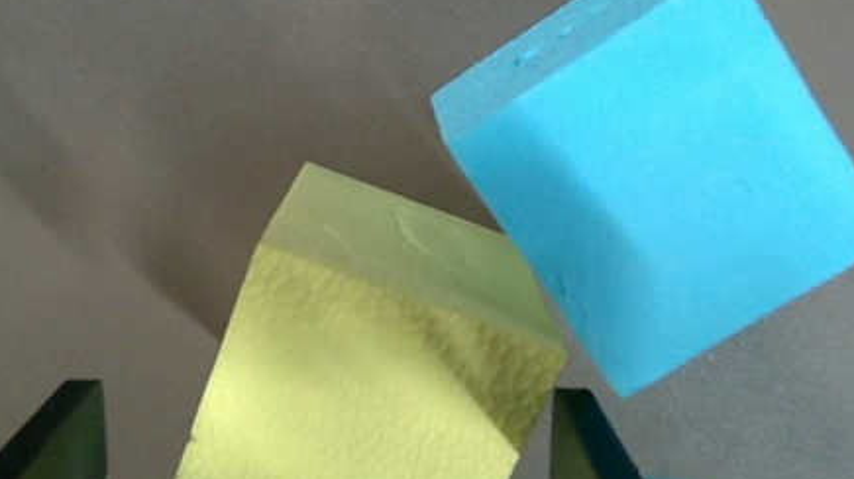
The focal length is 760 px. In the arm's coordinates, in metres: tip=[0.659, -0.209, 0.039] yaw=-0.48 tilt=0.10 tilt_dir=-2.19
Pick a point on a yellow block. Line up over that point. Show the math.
Yellow block: pixel (391, 360)
Going straight down, the gripper lands at: (329, 425)
Gap right in the picture ≈ 0.013 m
Gap up in the picture ≈ 0.026 m
Picture right, in the arm's axes = (cos(yaw), sin(yaw)) = (cos(-0.48), sin(-0.48)) = (0.887, -0.462)
Picture up, in the arm's axes = (-sin(yaw), cos(yaw)) = (0.462, 0.887)
Move = gap right × picture right + gap up × picture up = 0.013 × (0.887, -0.462) + 0.026 × (0.462, 0.887) = (0.024, 0.017) m
Target = tip + move = (0.659, -0.209) + (0.024, 0.017) = (0.683, -0.192) m
Distance to move = √(0.024² + 0.017²) = 0.029 m
Lined up before moving (within 0.02 m)? 0.029 ≥ 0.02, so no
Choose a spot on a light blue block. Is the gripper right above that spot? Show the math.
Light blue block: pixel (648, 144)
Going straight down, the gripper lands at: (329, 425)
Gap right in the picture ≈ 0.059 m
Gap up in the picture ≈ 0.064 m
Picture right, in the arm's axes = (cos(yaw), sin(yaw)) = (cos(-0.48), sin(-0.48)) = (0.887, -0.462)
Picture up, in the arm's axes = (-sin(yaw), cos(yaw)) = (0.462, 0.887)
Move = gap right × picture right + gap up × picture up = 0.059 × (0.887, -0.462) + 0.064 × (0.462, 0.887) = (0.082, 0.030) m
Target = tip + move = (0.659, -0.209) + (0.082, 0.030) = (0.741, -0.179) m
Distance to move = √(0.082² + 0.030²) = 0.087 m
Lined up (within 0.02 m)? 0.087 ≥ 0.02, so no
